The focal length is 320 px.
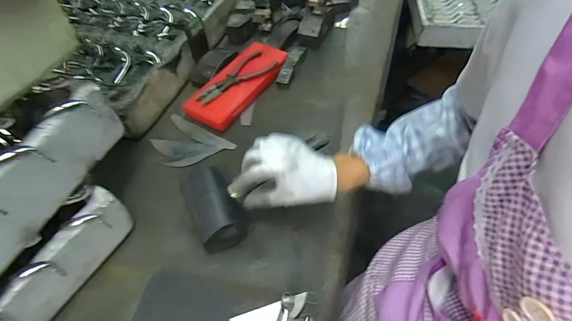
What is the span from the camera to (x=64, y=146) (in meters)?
0.36

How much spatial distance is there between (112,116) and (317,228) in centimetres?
32.7

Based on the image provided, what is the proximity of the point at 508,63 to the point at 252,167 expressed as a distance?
28.2 cm

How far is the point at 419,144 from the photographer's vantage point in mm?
424

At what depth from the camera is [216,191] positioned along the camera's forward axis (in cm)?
45.3

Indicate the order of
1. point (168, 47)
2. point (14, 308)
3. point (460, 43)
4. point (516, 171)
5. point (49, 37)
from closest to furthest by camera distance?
point (516, 171) < point (49, 37) < point (14, 308) < point (168, 47) < point (460, 43)

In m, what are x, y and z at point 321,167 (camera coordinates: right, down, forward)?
(0.046, 0.009, 0.414)

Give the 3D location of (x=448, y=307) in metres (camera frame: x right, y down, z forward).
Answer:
(0.185, 0.168, 0.366)

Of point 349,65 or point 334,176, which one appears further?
point 349,65

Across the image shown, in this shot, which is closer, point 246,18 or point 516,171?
point 516,171

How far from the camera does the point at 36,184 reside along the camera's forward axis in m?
0.34

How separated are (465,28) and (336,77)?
30.78 inches

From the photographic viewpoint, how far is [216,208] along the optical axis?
0.43 m

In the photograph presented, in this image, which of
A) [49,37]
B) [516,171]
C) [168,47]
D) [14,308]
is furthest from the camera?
[168,47]

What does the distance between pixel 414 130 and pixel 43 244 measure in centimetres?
48.6

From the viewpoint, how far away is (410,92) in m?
1.64

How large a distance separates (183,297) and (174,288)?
21 mm

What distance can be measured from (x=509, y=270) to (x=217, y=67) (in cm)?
63.5

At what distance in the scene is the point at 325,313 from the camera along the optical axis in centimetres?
42.3

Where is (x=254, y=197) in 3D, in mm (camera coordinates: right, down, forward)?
(-40, 49, 416)

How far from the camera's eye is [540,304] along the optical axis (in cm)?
18.4

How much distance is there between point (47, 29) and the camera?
315mm

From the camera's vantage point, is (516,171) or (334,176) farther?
(334,176)
